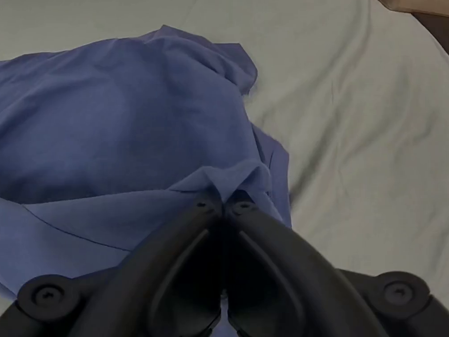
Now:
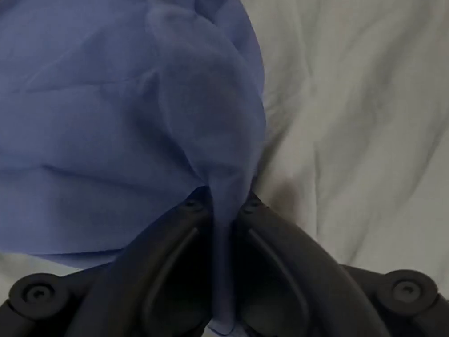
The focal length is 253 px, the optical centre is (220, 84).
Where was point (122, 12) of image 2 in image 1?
hidden
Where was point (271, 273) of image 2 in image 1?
on the gripper
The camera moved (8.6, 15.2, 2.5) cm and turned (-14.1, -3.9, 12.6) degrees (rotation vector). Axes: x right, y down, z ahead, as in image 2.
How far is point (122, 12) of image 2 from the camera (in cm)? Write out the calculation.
Match in image 1: hidden, so can't triangulate
Depth ≈ 17.5 cm
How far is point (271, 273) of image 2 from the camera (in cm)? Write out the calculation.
Match in image 1: it moves with the camera, so can't triangulate
Depth ≈ 5.9 cm
